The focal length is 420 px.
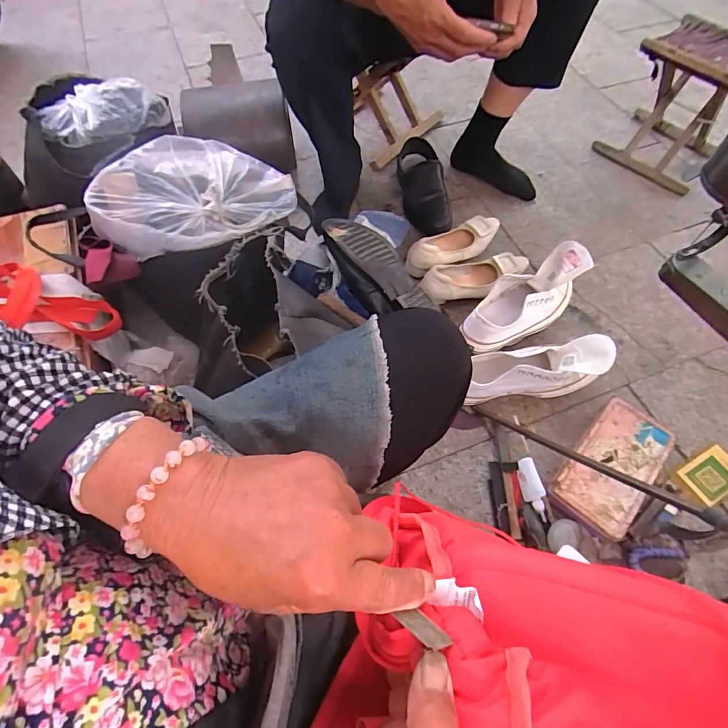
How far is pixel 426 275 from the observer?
84.8 centimetres

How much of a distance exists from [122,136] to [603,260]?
96.9cm

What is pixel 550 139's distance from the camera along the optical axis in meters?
1.10

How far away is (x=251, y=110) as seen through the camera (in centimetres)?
95.8

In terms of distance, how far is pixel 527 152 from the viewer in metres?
1.09

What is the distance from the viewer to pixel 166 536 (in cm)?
20.0

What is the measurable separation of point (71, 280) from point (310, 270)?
14.93 inches

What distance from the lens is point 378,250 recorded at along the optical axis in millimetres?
763

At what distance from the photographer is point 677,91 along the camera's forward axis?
38.35 inches

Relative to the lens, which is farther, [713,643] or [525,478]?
[525,478]

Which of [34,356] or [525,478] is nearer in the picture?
[34,356]

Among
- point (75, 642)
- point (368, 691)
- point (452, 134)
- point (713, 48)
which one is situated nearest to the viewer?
point (75, 642)

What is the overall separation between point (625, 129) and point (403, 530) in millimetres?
1294

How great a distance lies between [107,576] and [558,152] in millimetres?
1258

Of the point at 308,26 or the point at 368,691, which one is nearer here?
the point at 368,691

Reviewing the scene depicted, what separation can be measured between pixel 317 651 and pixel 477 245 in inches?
32.54

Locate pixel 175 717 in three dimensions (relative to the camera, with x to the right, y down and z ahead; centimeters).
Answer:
(-9.1, 17.0, 20.4)

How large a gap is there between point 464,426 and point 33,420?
0.65 meters

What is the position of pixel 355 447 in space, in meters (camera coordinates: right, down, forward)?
(-0.007, 0.069, 0.351)

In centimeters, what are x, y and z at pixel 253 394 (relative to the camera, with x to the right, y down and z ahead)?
(-9.3, 2.6, 35.4)

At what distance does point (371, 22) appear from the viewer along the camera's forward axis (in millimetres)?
593

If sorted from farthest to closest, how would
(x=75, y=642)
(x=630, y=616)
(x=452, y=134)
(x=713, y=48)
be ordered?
1. (x=452, y=134)
2. (x=713, y=48)
3. (x=630, y=616)
4. (x=75, y=642)

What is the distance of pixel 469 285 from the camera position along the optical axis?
86.2 cm
